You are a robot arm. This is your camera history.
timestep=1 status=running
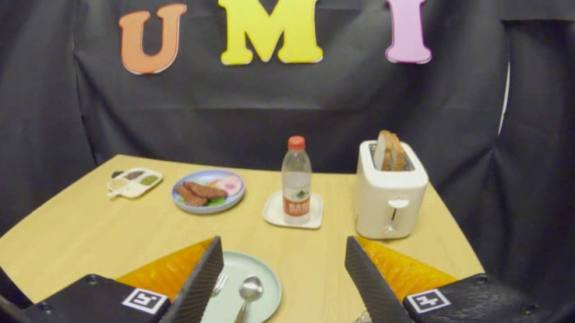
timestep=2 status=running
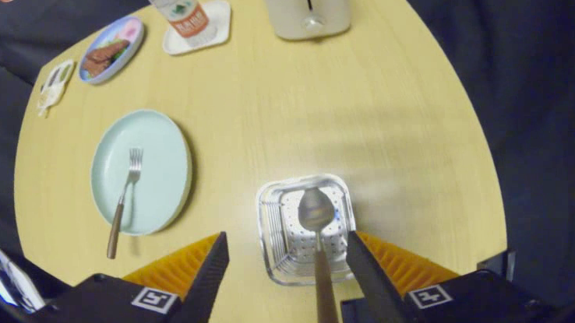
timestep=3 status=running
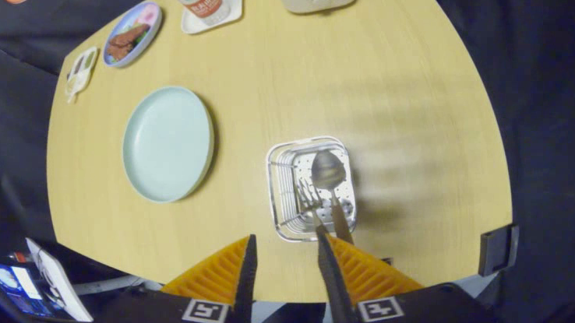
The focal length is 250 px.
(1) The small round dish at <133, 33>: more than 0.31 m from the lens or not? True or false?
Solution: True
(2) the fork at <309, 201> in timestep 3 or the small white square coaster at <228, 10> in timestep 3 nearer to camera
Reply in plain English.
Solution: Out of the fork at <309, 201> in timestep 3 and the small white square coaster at <228, 10> in timestep 3, closest to the camera is the fork.
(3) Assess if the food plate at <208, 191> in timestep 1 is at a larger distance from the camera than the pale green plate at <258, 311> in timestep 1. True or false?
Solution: True
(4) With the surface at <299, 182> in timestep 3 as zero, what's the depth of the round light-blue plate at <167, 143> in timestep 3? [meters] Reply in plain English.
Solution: From the camera, the round light-blue plate at <167, 143> in timestep 3 is more distant than the surface at <299, 182> in timestep 3 by 0.064 m.
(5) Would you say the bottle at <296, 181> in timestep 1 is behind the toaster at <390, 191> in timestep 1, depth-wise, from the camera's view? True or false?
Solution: True
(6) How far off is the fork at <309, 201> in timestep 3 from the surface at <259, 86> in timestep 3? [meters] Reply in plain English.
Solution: Taking depth into account, the surface at <259, 86> in timestep 3 and the fork at <309, 201> in timestep 3 are 0.207 m apart.
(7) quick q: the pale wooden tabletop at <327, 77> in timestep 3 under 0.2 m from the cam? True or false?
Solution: False
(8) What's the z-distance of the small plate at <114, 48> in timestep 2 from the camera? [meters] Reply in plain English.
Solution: The depth of the small plate at <114, 48> in timestep 2 is 0.396 m.
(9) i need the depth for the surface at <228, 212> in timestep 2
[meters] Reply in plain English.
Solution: The distance from the camera to the surface at <228, 212> in timestep 2 is 0.307 m.
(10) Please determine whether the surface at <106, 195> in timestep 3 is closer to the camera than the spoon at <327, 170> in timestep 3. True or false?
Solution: False
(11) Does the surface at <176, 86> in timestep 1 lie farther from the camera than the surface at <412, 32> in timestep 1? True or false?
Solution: True
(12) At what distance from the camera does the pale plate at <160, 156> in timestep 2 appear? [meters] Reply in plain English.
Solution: From the look of it, the pale plate at <160, 156> in timestep 2 is 0.338 m from the camera.
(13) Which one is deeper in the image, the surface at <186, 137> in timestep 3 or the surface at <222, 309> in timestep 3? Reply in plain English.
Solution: Of the surface at <222, 309> in timestep 3 and the surface at <186, 137> in timestep 3, the more distant from the viewpoint is the surface at <186, 137> in timestep 3.
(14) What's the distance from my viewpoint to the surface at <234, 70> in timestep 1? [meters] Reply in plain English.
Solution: The surface at <234, 70> in timestep 1 is at a depth of 0.774 m.
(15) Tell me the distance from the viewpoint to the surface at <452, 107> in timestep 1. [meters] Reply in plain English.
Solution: The depth of the surface at <452, 107> in timestep 1 is 0.724 m.
